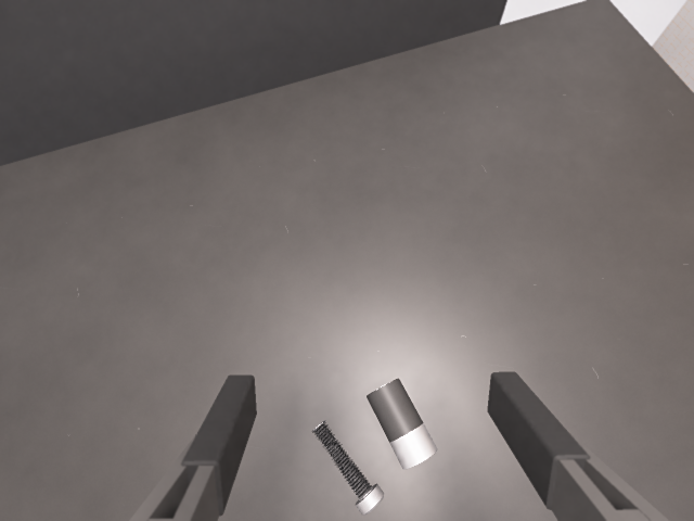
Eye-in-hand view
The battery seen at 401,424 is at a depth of 0.236 m.
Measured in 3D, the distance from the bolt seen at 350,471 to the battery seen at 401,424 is 0.045 m.
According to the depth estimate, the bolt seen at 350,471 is 0.238 m from the camera.
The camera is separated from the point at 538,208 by 0.314 m.
